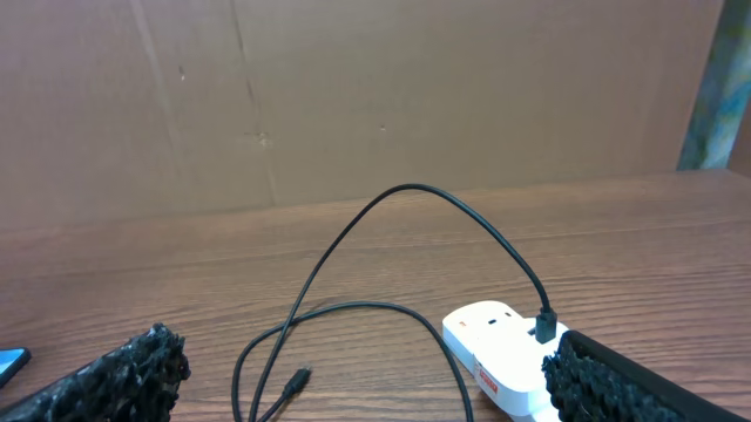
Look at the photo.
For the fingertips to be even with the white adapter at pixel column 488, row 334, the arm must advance 5.9 in.
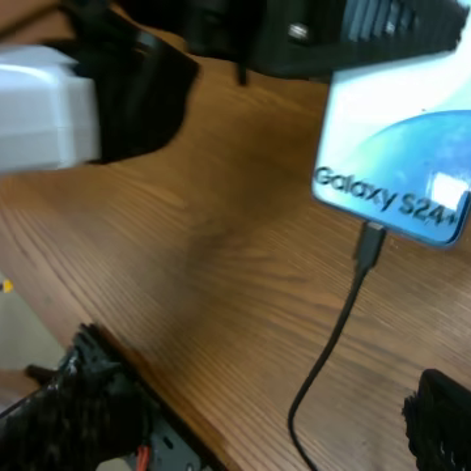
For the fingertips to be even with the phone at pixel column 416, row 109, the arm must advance 4.2 in.
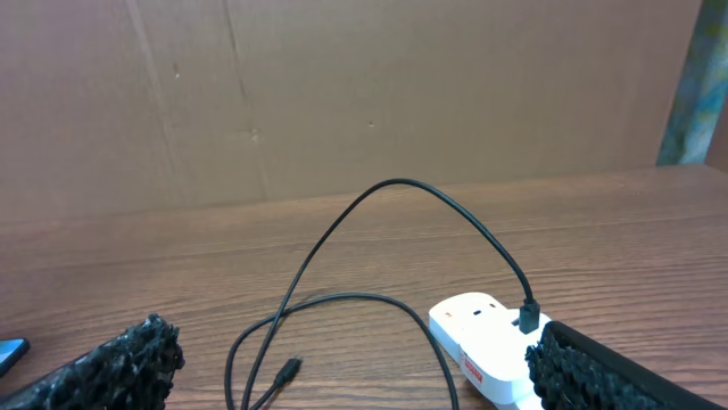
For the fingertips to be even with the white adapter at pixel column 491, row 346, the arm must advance 4.5 in.
